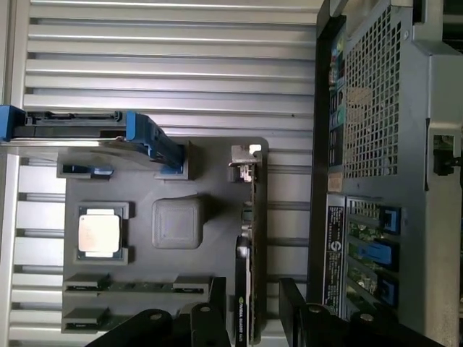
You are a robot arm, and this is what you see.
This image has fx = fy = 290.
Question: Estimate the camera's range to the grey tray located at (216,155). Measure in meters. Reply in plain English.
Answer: From the lens, the grey tray located at (216,155) is about 0.30 m away.

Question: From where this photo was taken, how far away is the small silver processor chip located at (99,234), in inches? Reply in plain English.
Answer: Along the camera's viewing axis, the small silver processor chip located at (99,234) is 11 in out.

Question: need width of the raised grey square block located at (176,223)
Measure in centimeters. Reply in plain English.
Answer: For the raised grey square block located at (176,223), the width is 3 cm.

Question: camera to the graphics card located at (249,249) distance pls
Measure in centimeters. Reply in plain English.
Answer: Measured from the camera, the graphics card located at (249,249) is 23 cm away.

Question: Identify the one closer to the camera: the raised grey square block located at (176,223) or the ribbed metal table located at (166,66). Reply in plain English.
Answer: Measured from the camera, the closer of the raised grey square block located at (176,223) and the ribbed metal table located at (166,66) is the raised grey square block.

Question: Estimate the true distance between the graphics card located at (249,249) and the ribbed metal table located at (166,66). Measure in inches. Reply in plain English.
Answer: As the crow flies, the graphics card located at (249,249) to the ribbed metal table located at (166,66) is 9 in.

